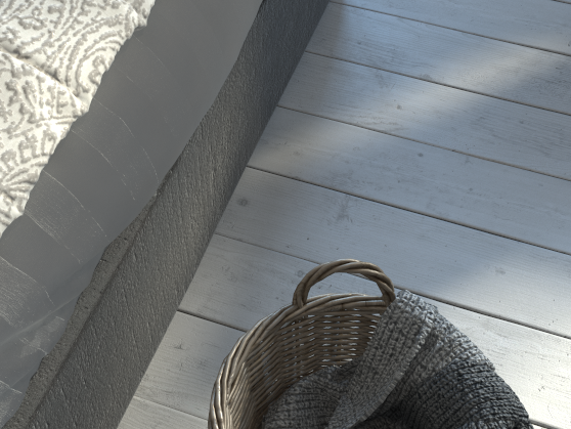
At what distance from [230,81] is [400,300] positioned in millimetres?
448

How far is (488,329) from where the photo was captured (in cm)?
139

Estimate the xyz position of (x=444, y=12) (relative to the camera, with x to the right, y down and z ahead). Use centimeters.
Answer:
(32, -41, 185)

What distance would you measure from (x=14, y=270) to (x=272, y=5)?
727 millimetres

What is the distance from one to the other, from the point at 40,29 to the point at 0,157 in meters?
0.16

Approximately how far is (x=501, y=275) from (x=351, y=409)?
1.55ft

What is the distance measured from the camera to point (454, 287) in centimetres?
144

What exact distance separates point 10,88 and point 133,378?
51cm

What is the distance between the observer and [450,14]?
6.06ft

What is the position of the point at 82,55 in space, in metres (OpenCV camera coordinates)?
(-0.21, -0.16, 0.93)

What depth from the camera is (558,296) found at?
143cm

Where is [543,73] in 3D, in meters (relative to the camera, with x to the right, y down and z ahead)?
(0.49, -0.27, 1.74)

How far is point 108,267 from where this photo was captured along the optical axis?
3.49ft

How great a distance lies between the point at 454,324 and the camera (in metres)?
1.40

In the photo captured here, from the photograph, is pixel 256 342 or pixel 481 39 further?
pixel 481 39

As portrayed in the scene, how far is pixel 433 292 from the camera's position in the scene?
143cm

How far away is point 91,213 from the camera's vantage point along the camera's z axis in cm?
93

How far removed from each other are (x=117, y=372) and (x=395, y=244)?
21.0 inches

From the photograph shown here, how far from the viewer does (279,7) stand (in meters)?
1.47

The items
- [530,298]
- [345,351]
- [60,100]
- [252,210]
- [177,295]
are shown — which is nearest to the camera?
[60,100]

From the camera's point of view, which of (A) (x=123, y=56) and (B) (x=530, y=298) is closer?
(A) (x=123, y=56)

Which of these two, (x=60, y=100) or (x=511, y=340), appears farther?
(x=511, y=340)

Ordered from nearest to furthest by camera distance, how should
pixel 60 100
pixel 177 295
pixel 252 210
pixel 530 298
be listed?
1. pixel 60 100
2. pixel 177 295
3. pixel 530 298
4. pixel 252 210
